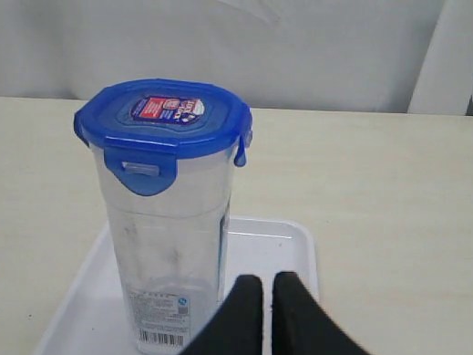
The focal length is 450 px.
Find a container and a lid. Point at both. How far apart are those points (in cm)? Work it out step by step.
Container: pixel (168, 140), depth ~ 21.1 cm
Lid: pixel (149, 123), depth ~ 22.4 cm
Offset across the image ~ 1.5 cm
Depth offset = 22.4 - 21.1 = 1.3 cm
Distance = sqrt(offset across the image**2 + depth offset**2) = sqrt(1.5**2 + 1.3**2) = 2.0 cm
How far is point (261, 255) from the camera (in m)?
0.42
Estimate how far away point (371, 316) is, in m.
0.37
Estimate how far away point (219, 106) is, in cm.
24.5
